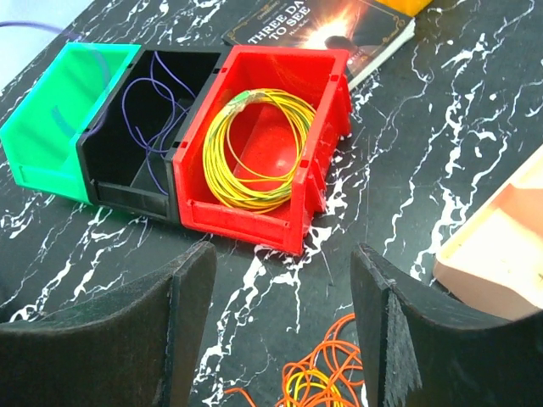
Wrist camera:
Suppose the planner mirrors the frame horizontally. Which side, right or left, holds the book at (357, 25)?

left

If a marble started at the book and rolled straight toward the right edge of the photo, would it cross the photo's centre line?

no

